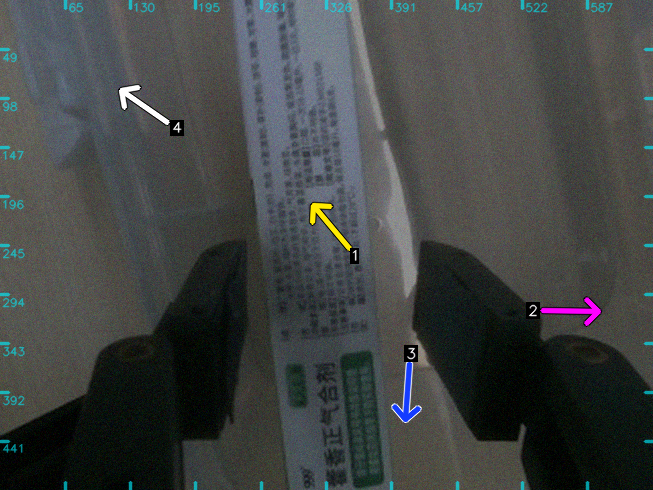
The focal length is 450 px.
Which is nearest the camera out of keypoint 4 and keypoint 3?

keypoint 4

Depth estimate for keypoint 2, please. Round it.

0.23m

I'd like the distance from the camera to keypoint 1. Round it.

0.11m

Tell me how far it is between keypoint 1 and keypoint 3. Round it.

0.16m

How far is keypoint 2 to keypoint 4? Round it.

0.25m

